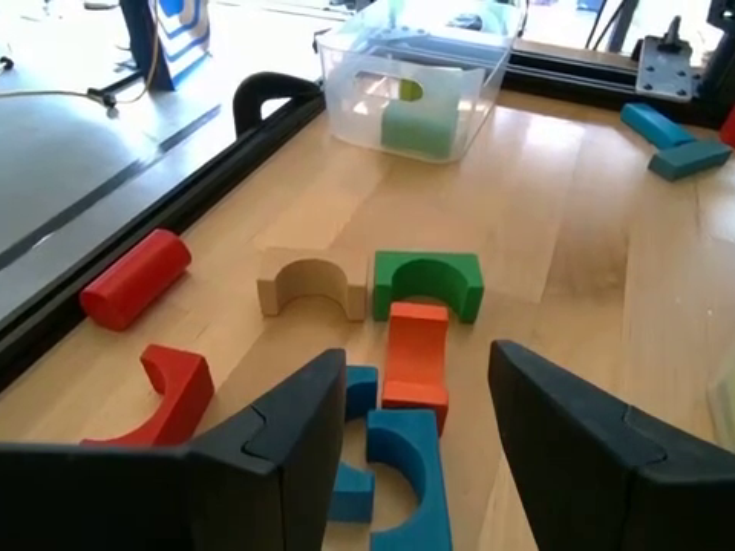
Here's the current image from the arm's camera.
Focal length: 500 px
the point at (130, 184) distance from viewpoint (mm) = 1954
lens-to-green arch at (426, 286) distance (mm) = 299
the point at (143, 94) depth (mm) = 2530
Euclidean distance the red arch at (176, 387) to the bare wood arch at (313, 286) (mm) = 105
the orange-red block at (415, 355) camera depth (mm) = 254
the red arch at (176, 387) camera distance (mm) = 220
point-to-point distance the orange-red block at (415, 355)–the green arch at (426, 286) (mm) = 58
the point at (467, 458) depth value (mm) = 233
